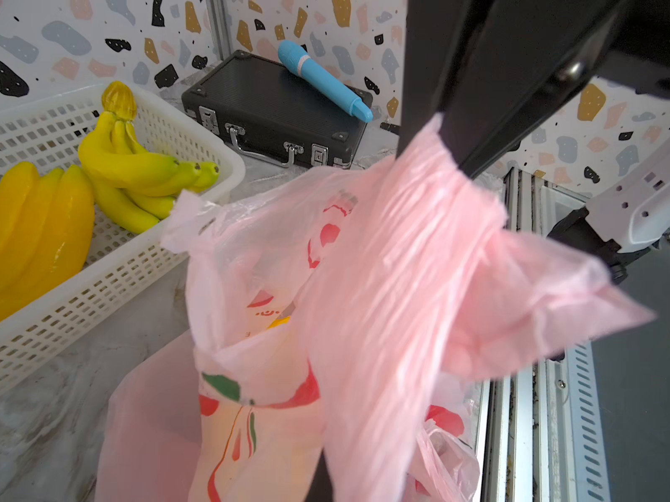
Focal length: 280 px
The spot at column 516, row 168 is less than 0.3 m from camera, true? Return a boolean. False
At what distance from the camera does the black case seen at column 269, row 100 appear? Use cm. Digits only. 51.4
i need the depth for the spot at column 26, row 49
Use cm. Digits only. 42.5
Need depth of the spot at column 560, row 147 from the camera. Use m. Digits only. 0.541
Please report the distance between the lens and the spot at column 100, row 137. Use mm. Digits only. 360
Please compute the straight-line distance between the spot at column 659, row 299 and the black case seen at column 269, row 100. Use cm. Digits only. 76.3
